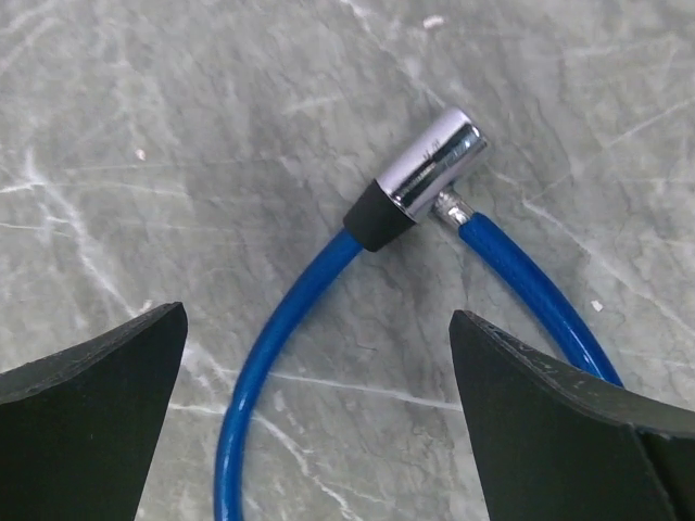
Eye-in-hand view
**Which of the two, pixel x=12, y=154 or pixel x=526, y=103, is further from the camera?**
Pixel x=12, y=154.

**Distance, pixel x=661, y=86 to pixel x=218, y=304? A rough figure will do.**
~200 millimeters.

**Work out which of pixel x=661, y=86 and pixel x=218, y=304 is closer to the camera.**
Pixel x=661, y=86.

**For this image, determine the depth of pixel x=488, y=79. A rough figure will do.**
~187 millimeters.

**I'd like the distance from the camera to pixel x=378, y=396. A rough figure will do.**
~198 millimeters.

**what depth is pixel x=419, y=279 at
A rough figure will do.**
~194 millimeters.

